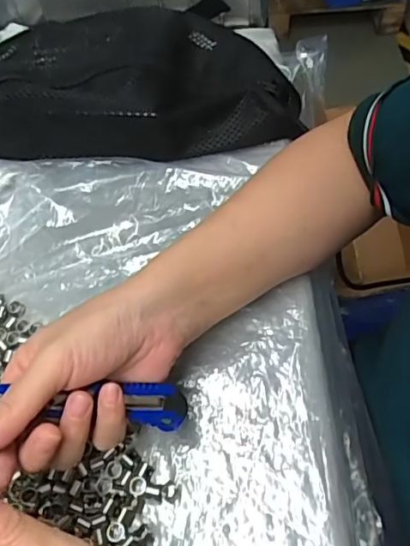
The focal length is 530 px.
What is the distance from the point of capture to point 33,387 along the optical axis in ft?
0.846

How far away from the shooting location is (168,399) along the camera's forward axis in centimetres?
30.7

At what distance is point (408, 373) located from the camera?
11.61 inches

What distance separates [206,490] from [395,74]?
157.8 centimetres

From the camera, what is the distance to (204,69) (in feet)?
1.432

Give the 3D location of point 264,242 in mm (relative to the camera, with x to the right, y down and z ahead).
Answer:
(37, -20, 331)

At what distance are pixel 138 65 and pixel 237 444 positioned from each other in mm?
283

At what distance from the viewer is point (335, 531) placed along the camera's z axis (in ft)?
0.992

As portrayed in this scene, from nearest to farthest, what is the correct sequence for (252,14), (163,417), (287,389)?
(163,417), (287,389), (252,14)

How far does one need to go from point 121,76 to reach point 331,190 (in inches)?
7.19

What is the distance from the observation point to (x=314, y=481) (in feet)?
1.033

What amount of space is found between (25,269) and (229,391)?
0.180 meters

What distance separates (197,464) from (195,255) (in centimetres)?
12.9

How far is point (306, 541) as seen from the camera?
0.301 meters

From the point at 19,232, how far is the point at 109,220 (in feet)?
0.232

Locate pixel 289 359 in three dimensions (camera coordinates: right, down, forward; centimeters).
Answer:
(5.6, 5.7, 35.1)

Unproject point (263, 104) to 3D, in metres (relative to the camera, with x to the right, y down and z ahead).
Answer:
(0.047, -0.135, 0.418)

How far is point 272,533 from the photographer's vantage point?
1.005 ft

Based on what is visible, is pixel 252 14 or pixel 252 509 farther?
pixel 252 14

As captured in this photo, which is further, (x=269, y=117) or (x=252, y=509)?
(x=269, y=117)

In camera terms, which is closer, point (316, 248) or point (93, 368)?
point (93, 368)

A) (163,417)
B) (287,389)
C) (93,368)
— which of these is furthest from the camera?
(287,389)

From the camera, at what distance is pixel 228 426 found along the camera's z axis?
0.336m
